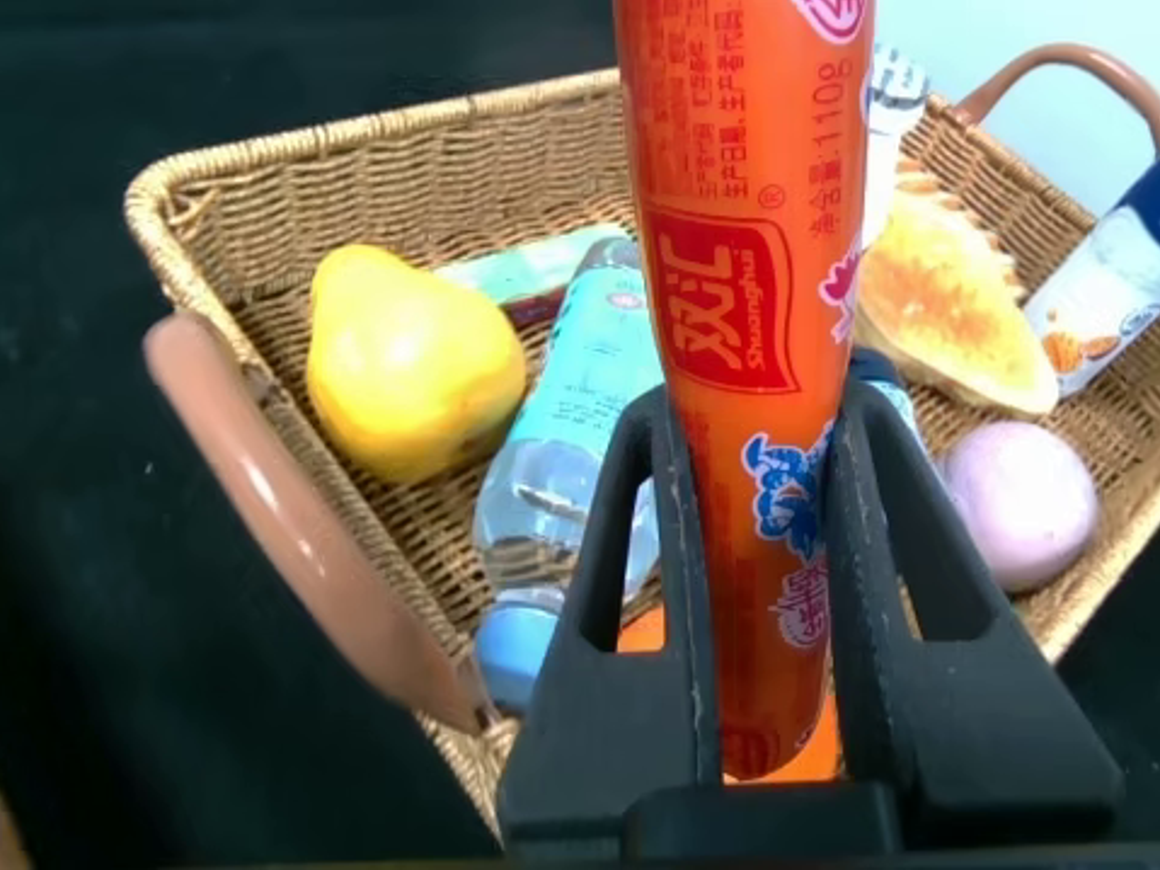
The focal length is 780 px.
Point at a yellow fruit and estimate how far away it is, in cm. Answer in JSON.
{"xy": [410, 362], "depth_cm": 23.0}
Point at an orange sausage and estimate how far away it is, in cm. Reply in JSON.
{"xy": [737, 287], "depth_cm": 9.2}
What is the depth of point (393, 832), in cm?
22.4
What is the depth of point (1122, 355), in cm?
42.9
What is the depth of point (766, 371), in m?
0.098
